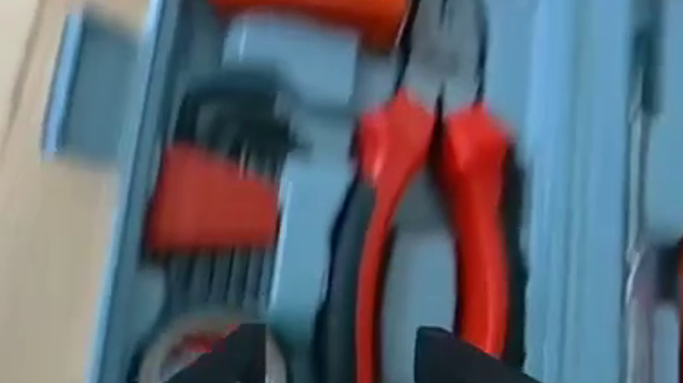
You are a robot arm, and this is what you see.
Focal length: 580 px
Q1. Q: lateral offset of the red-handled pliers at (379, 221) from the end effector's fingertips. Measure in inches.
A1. right by 0.6

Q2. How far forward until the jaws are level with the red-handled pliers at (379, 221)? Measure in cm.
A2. 6.1

